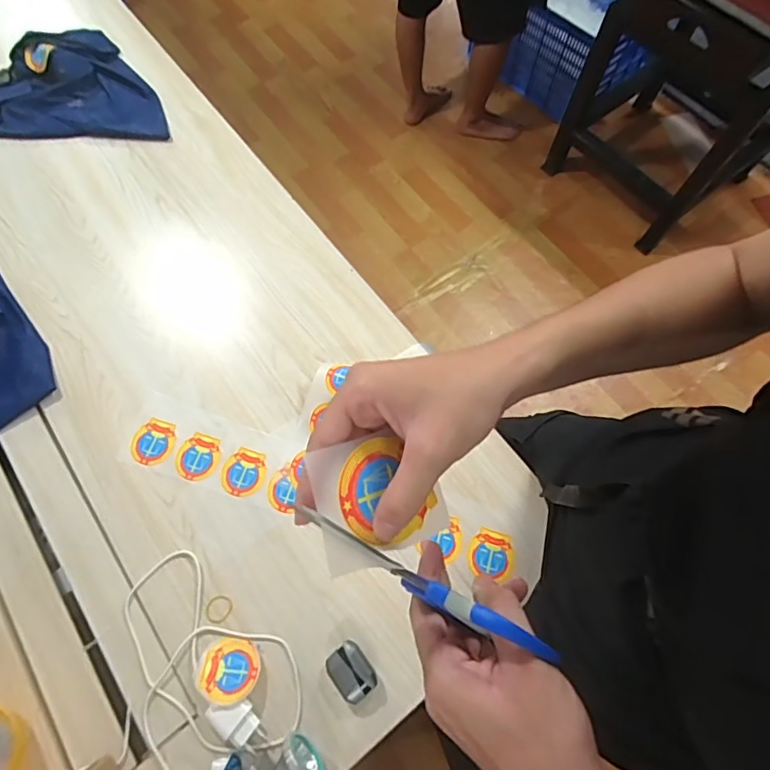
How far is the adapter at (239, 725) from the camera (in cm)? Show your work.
Edges: (212, 704), (236, 750)
Actual size ~ 6.0 cm
Size in the image = sqrt((236 - 212)**2 + (750 - 704)**2) = 52 px
Focal length ~ 510 px
Distance = focal length * actual size / size in the image = 510 * 6.0 / 52 = 58.8 cm
